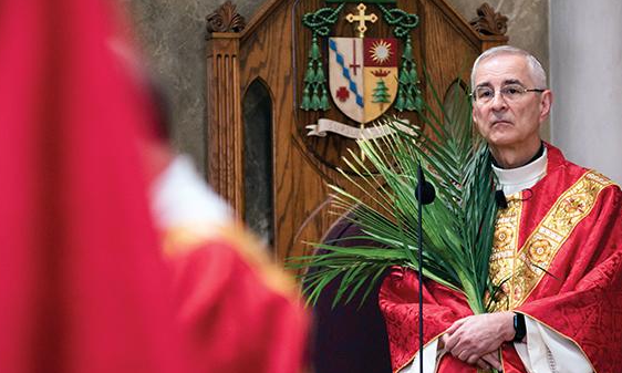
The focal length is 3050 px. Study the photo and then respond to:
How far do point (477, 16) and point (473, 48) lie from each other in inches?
13.4

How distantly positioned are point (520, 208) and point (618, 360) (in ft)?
2.66

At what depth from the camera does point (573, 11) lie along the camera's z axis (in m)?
13.4

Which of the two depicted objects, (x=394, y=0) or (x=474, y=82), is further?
(x=394, y=0)

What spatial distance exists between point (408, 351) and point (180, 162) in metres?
7.68

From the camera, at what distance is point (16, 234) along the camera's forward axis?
1592mm

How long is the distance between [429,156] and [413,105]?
218 cm

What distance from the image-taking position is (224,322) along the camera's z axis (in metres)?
2.25

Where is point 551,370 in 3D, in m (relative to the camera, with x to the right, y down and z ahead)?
(0.78, 0.60, 9.89)

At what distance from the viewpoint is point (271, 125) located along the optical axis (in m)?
13.0

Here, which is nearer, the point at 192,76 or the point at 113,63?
the point at 113,63

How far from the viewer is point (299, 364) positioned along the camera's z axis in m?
2.28

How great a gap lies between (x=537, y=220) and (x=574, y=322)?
2.55 ft

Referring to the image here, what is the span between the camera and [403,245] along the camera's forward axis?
10055mm

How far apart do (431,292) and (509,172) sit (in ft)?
2.30

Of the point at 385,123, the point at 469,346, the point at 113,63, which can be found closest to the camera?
the point at 113,63

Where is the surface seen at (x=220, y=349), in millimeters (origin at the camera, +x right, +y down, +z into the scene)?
(-66, 119, 2227)

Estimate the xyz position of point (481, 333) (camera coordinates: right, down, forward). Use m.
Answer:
(0.55, 0.48, 9.88)

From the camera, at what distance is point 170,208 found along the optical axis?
2.48m

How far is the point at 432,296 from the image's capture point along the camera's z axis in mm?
10440

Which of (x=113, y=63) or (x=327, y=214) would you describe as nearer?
(x=113, y=63)

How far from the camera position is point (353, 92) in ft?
42.5

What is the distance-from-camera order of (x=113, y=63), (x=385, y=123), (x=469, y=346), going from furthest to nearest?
(x=385, y=123), (x=469, y=346), (x=113, y=63)
